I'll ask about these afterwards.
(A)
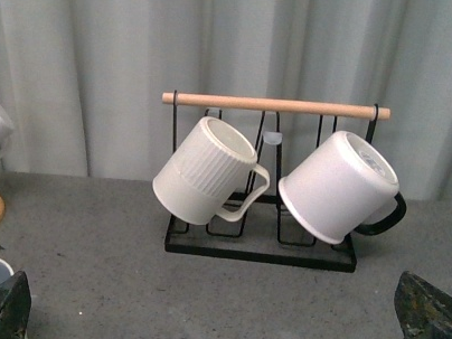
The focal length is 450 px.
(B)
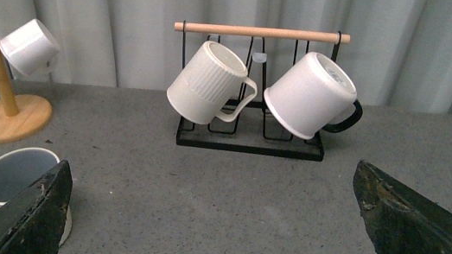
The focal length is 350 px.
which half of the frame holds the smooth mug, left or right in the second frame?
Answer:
right
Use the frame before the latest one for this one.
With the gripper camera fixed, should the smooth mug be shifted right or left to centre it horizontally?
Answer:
left
